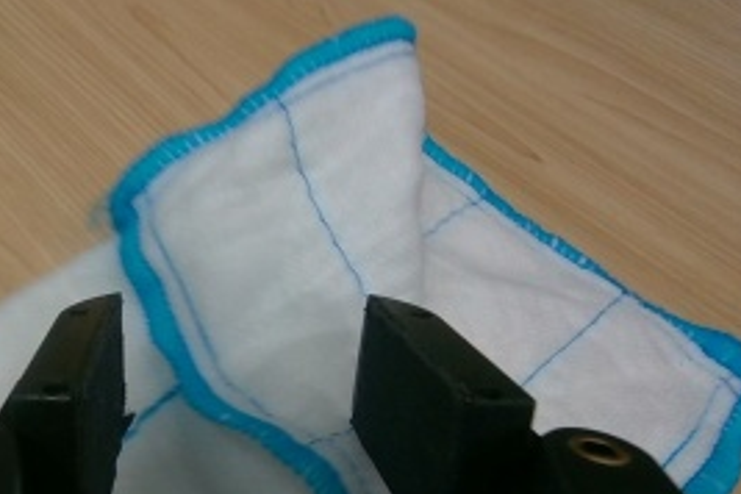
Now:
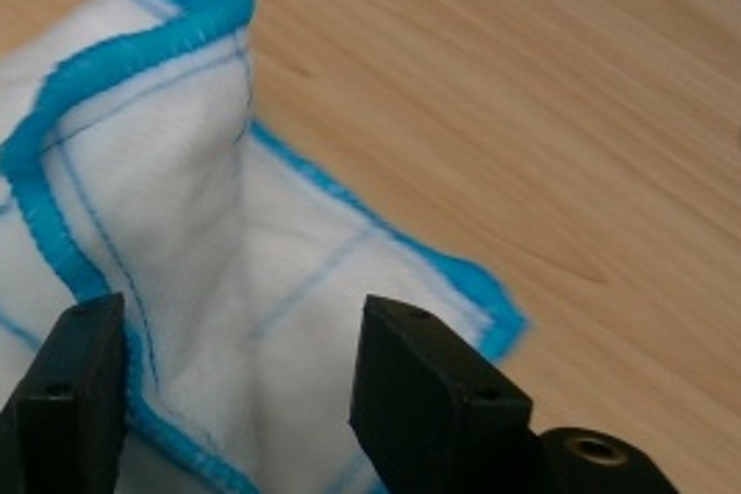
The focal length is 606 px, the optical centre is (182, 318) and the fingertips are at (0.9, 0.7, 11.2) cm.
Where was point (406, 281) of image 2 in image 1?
[661, 345]
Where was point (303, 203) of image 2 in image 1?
[557, 272]
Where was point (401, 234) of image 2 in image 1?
[648, 303]
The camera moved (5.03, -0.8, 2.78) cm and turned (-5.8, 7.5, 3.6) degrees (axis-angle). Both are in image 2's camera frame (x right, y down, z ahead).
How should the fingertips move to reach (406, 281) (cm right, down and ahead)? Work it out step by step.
Same point in image 1: (661, 345)
Lens distortion: small
Without the rotation = (661, 345) rotated by (5.8, -7.5, -3.6) degrees = (544, 259)
Shift in x = 544 - 406 = 138 px
Pixels from centre = 544 - 182 = 362 px
Depth = (focal length * move right - pixels from centre * move ahead) / shift = (606 * 5.03 - 362 * 2.78) / 138 = (3048.18 - 1006.36) / 138 = 2041.82 / 138 = 14.8 cm
Right of the camera = (x - centre x) * depth / focal length = (406 - 182) * 14.8 / 606 = 5.5 cm
Down from the camera = (y - centre y) * depth / focal length = (281 - 318) * 14.8 / 606 = -0.9 cm
From the fingertips = (right, down, depth) - fingertips = (5.5, -0.9, 14.8) - (0.9, 0.7, 11.2) = (4.6, -1.6, 3.6) cm
Would closing now pinch that exact spot? no
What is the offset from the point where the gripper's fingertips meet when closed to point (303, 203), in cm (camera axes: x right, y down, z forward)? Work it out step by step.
Same point in image 1: (557, 272)
Lens distortion: small
Without the rotation = (557, 272) rotated by (5.8, -7.5, -3.6) degrees = (454, 195)
Shift in x = 454 - 303 = 151 px
Pixels from centre = 454 - 182 = 272 px
Depth = (focal length * move right - pixels from centre * move ahead) / shift = (606 * 5.03 - 272 * 2.78) / 151 = (3048.18 - 756.16) / 151 = 2292.02 / 151 = 15.2 cm
Right of the camera = (x - centre x) * depth / focal length = (303 - 182) * 15.2 / 606 = 3.0 cm
Down from the camera = (y - centre y) * depth / focal length = (203 - 318) * 15.2 / 606 = -2.9 cm
From the fingertips = (right, down, depth) - fingertips = (3.0, -2.9, 15.2) - (0.9, 0.7, 11.2) = (2.1, -3.6, 4.0) cm
Would closing now pinch that exact spot? no
